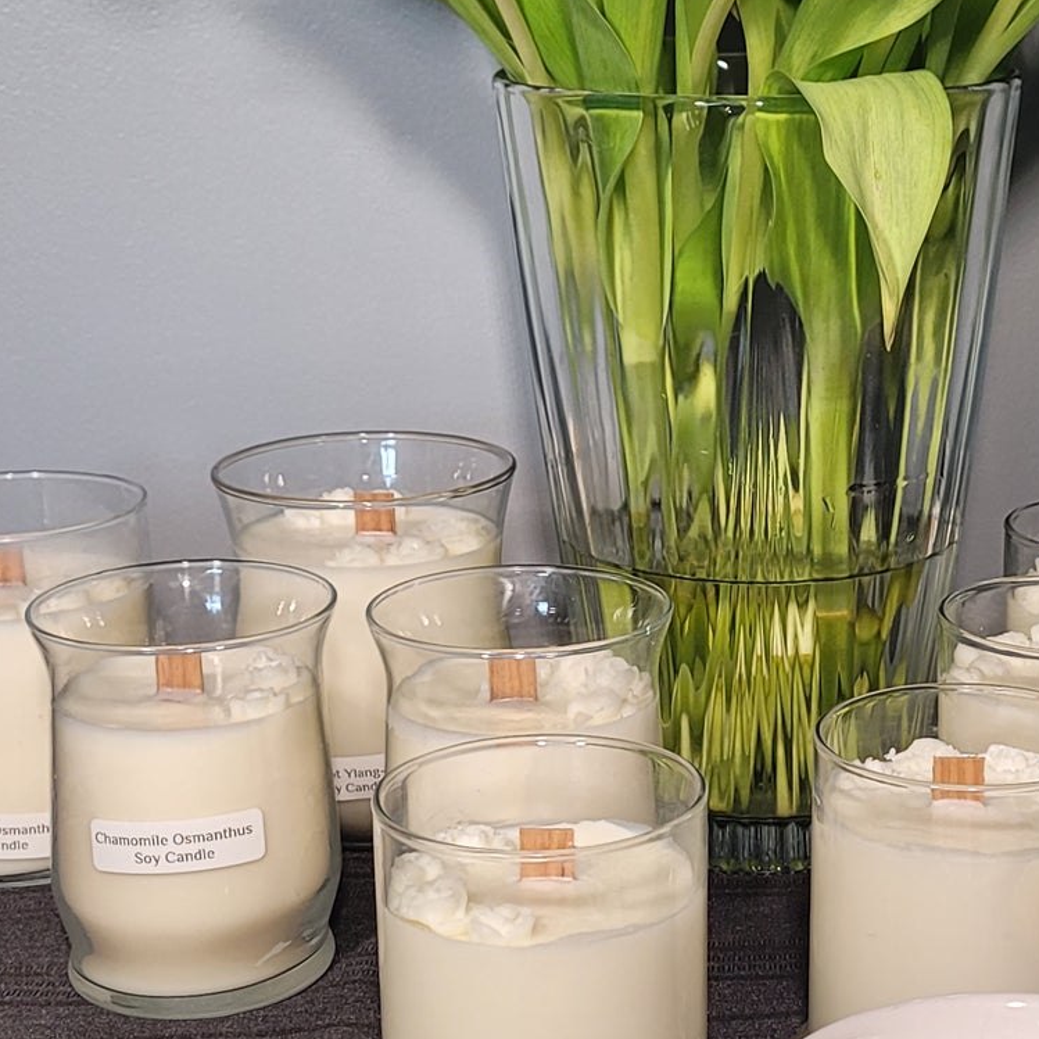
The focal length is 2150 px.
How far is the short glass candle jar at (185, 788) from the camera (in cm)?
84.5
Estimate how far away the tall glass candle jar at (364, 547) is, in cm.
98.1
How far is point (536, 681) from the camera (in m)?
0.85
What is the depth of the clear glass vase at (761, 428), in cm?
92.9
